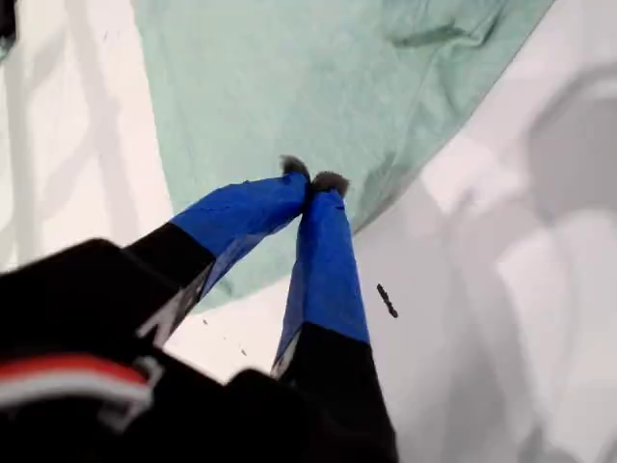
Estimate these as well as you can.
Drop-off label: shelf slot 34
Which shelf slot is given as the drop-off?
The drop-off is shelf slot 34.
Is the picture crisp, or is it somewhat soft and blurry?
The picture is somewhat soft and blurry.
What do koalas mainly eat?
Koalas mainly eat eucalyptus leaves.
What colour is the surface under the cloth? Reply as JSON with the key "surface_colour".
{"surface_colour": "white"}
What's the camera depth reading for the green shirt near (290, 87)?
Looks like 13.8 in.
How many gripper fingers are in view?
Two fingers
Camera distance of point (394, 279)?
10.7 in, roughly.
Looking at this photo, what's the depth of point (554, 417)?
Roughly 8.5 in.
